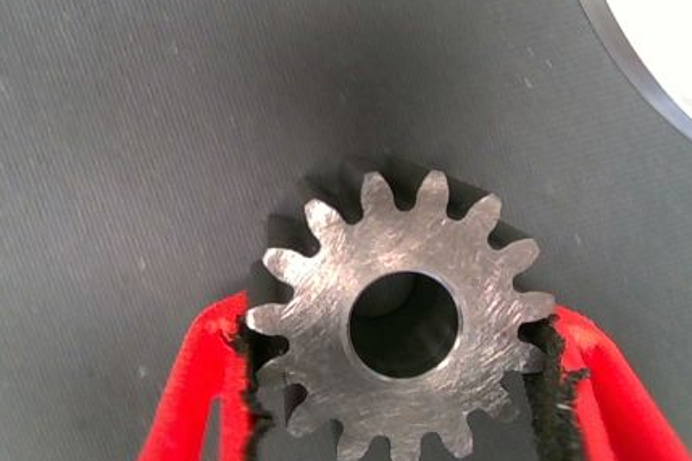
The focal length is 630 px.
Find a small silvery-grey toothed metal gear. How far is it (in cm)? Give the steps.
Location: (425, 242)
Opposite edges: (360, 456), (442, 172)
Size in pixels = √((442 - 360)² + (456 - 172)²) = 296 px
Physical size ≈ 4.1 cm
Distance from the camera = focal length · physical size / size in pixels = 630 · 4.1 / 296 = 8.7 cm
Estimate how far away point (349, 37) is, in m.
0.104
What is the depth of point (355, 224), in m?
0.084
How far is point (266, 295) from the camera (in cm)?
8.8
